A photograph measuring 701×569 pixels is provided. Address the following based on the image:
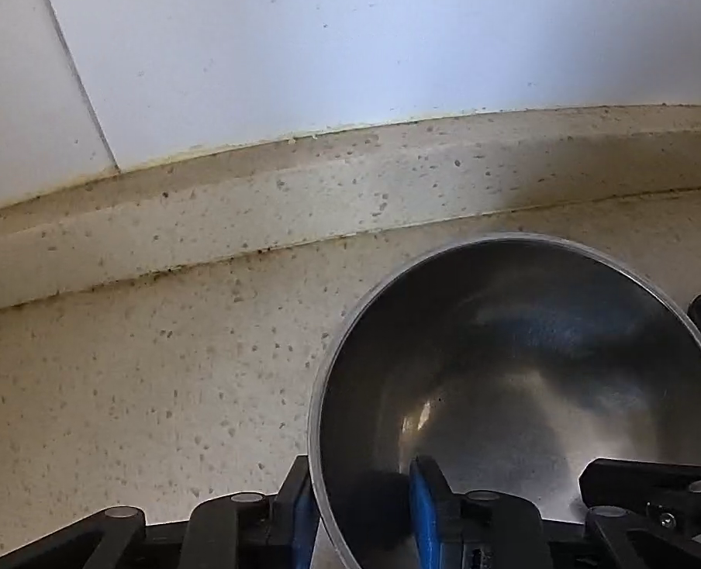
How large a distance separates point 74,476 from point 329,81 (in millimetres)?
157

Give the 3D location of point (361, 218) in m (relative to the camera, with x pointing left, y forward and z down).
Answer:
(-0.004, 0.218, -0.025)

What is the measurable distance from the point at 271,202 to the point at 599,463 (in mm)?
135

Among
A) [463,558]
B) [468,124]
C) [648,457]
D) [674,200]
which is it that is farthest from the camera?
[674,200]

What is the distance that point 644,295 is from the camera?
0.481 feet

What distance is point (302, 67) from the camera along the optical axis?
0.563 ft

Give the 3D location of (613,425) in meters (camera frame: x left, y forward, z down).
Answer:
(-0.078, 0.156, 0.041)

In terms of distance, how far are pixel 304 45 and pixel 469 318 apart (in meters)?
0.095

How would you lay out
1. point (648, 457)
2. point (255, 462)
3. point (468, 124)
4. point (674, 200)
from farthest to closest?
point (674, 200)
point (468, 124)
point (255, 462)
point (648, 457)

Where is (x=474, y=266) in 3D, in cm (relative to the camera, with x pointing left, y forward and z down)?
(-3.3, 15.4, -0.5)

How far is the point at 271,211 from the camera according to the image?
0.203m

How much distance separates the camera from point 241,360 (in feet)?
0.651

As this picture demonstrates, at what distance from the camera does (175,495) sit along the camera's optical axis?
0.173m

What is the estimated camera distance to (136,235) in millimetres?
197

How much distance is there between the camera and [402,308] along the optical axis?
5.94 inches

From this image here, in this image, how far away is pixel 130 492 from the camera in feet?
0.567

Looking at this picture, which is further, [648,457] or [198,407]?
[198,407]

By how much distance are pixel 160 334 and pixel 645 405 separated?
16.5 cm

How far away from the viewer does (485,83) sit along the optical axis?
190mm

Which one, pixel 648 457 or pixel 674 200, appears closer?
pixel 648 457

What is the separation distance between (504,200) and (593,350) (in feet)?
0.276

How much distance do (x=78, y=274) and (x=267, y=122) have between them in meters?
0.093

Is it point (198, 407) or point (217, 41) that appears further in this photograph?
point (198, 407)
